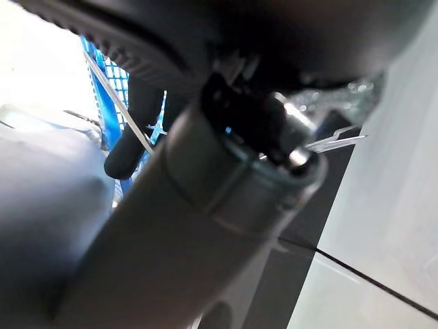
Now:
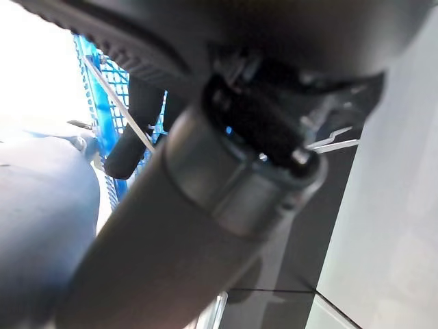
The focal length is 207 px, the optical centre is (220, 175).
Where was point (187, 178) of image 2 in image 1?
moved
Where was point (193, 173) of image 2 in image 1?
moved
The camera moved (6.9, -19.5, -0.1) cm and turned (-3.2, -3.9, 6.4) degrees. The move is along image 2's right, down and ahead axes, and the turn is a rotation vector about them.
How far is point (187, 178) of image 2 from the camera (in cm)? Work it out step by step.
In image 1: it moved, so can't triangulate
Depth ~ 4.9 cm
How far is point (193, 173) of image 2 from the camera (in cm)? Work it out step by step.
In image 1: it moved, so can't triangulate
Depth ~ 4.9 cm
